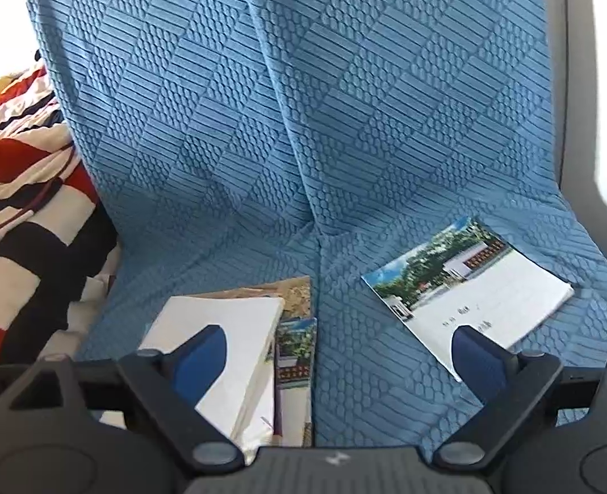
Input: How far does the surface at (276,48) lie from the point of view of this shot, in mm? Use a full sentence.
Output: The surface at (276,48) has a depth from the camera of 434 mm.
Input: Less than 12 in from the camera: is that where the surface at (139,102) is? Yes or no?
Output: no
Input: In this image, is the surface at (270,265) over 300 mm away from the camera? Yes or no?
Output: yes
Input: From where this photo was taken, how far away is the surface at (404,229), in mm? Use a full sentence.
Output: The distance between the lens and the surface at (404,229) is 553 mm.
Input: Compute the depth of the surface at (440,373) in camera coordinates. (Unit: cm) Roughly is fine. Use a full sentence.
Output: The surface at (440,373) is at a depth of 40 cm.
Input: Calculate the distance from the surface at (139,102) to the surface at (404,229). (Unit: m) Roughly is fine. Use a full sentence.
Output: The 3D distance between the surface at (139,102) and the surface at (404,229) comes to 0.39 m.
